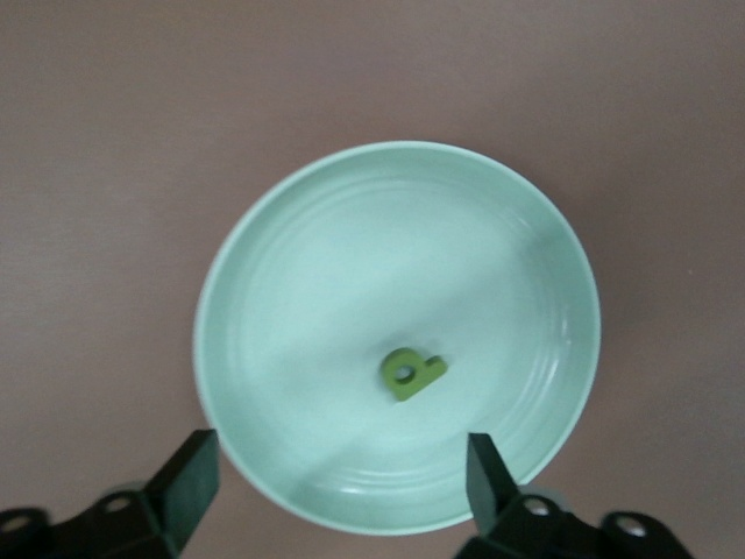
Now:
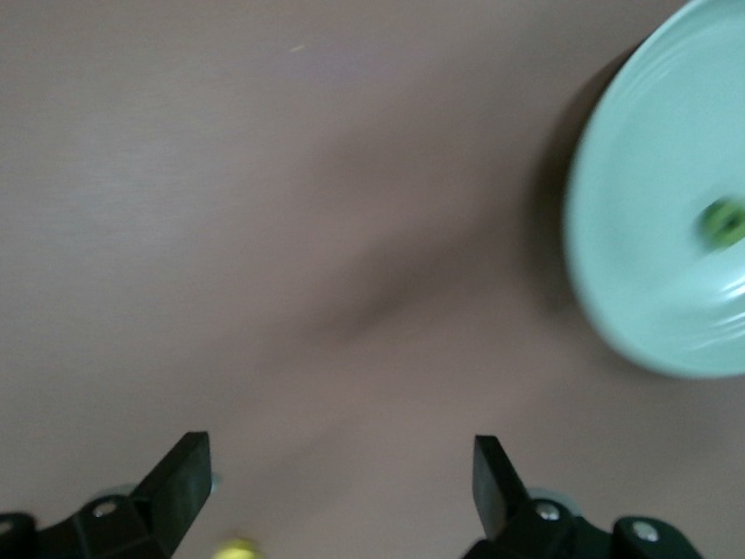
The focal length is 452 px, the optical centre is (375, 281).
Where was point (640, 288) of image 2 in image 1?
[322, 437]
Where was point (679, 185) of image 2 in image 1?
[349, 335]
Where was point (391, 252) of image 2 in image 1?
[47, 397]
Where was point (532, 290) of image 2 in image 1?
hidden
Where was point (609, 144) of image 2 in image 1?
[259, 297]
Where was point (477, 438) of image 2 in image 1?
on the gripper
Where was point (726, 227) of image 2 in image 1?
[404, 379]
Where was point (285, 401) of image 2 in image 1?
out of view
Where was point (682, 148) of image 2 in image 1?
[346, 299]
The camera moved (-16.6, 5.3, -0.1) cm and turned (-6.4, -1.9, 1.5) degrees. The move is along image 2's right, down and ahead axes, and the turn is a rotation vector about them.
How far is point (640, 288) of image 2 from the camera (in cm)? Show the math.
In image 1: (322, 437)
Lens distortion: small
With the camera's turn undone = (322, 437) rotated by (6.4, 1.9, -1.5) degrees = (342, 383)
Shift in x = 342 − 640 = -298 px
Pixels from centre = 342 − 375 = -33 px
Depth = (focal length × move right − pixels from centre × move ahead) ÷ shift = (452 × (-16.6) − (-33) × (-0.1)) ÷ (-298) = (-7503.2 − 3.3) ÷ (-298) = -7506.5 ÷ (-298) = 25.2 cm
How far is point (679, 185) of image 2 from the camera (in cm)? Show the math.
In image 1: (349, 335)
Lens distortion: small
With the camera's turn undone = (349, 335) rotated by (6.4, 1.9, -1.5) degrees = (365, 285)
Shift in x = 365 − 679 = -314 px
Pixels from centre = 365 − 375 = -10 px
Depth = (focal length × move right − pixels from centre × move ahead) ÷ shift = (452 × (-16.6) − (-10) × (-0.1)) ÷ (-314) = (-7503.2 − 1) ÷ (-314) = -7504.2 ÷ (-314) = 23.9 cm
